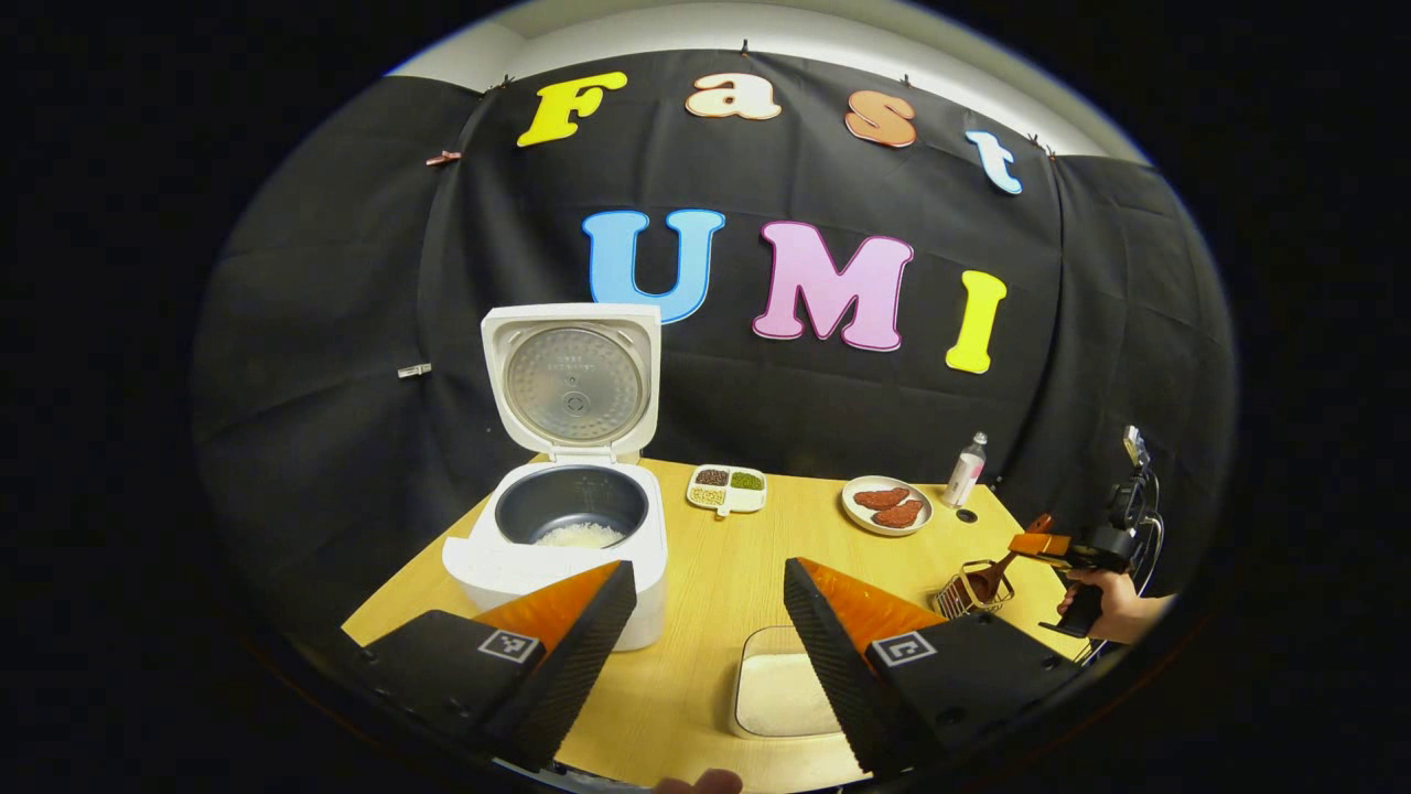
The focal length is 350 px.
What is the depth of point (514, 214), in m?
0.668
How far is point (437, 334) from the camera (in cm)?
74.5
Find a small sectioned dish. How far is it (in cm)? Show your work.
Position in the image: (728, 489)
Opposite edges: (688, 486), (765, 495)
Size in the image = sqrt((765 - 688)**2 + (495 - 486)**2) = 78 px
Actual size ~ 15.7 cm
Distance = focal length * actual size / size in the image = 350 * 15.7 / 78 = 70.4 cm
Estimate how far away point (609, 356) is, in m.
0.432
